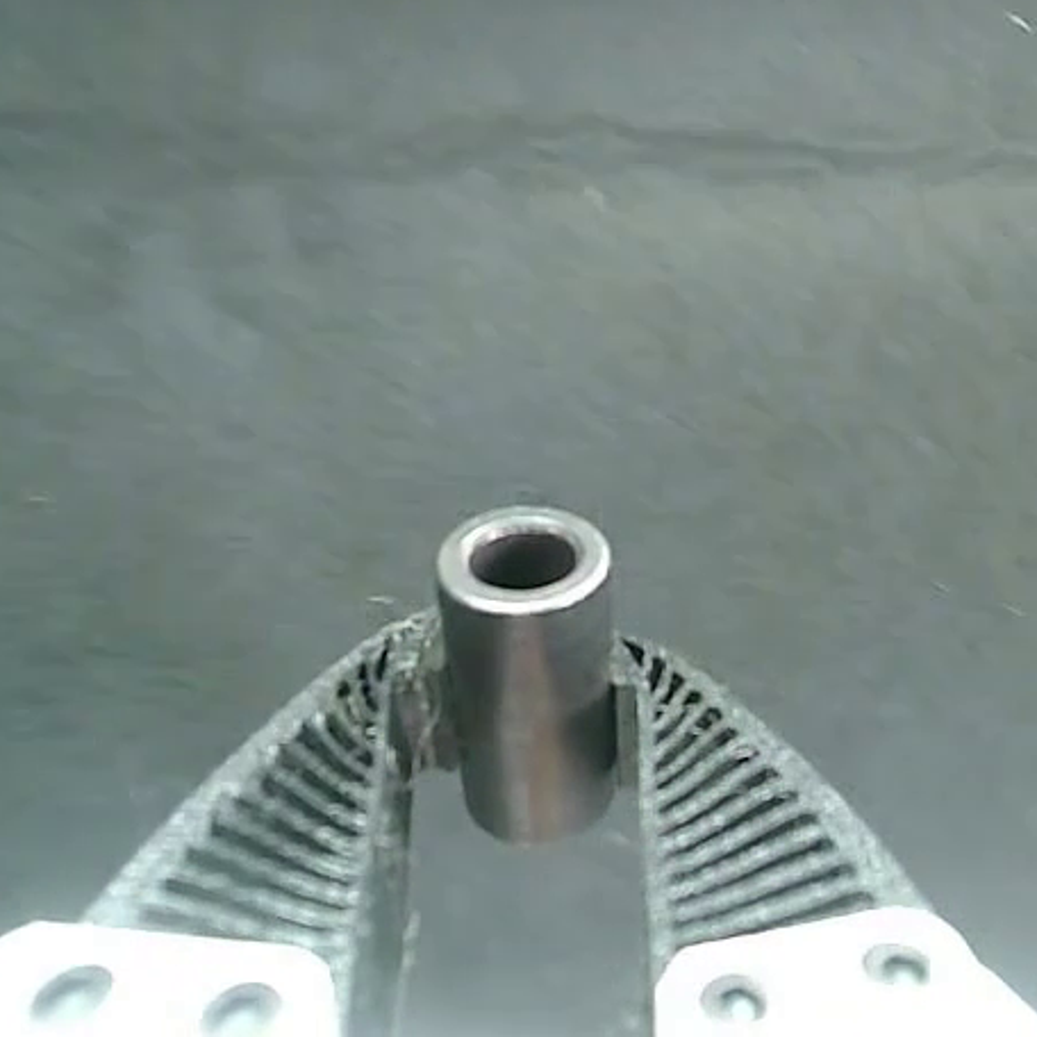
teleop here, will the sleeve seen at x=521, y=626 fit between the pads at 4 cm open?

yes

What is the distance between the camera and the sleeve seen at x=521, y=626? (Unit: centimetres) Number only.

11.0

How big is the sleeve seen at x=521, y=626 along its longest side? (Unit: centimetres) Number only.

4.1

